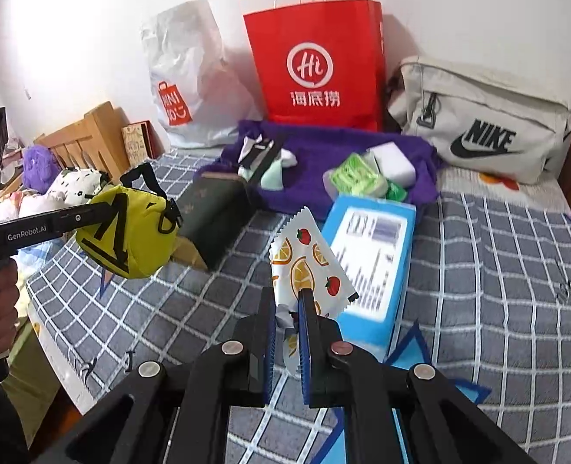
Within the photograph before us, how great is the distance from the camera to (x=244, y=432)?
0.183m

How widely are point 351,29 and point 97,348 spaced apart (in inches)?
22.98

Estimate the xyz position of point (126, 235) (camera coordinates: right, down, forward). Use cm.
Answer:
(-13.4, 0.3, 19.8)

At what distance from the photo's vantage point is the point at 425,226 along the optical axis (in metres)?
0.312

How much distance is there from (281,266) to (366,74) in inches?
15.37

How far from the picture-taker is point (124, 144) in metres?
0.887

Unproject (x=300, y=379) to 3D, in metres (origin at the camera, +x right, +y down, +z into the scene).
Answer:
(0.013, 0.130, 0.211)

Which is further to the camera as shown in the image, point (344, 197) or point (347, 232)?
point (344, 197)

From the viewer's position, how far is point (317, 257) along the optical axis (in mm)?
150

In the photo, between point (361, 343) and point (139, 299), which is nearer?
point (361, 343)

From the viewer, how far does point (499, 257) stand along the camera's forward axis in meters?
0.253

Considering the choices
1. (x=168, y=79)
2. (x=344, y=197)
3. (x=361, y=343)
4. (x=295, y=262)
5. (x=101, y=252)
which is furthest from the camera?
(x=168, y=79)

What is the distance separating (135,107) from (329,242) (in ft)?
3.064

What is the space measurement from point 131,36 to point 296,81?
2.082 feet

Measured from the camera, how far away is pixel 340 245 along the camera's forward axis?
240mm

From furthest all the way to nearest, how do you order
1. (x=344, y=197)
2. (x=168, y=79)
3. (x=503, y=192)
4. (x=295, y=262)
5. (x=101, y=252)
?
(x=168, y=79) → (x=503, y=192) → (x=344, y=197) → (x=101, y=252) → (x=295, y=262)

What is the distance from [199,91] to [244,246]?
315 millimetres

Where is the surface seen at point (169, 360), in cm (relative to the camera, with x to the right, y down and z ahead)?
(-12.2, 13.5, 23.9)

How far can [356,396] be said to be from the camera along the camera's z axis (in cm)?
5.4

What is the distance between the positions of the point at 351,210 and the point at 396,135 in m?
0.238

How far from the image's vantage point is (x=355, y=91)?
0.403 m

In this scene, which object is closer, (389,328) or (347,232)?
(389,328)

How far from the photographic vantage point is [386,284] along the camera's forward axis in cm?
20.4
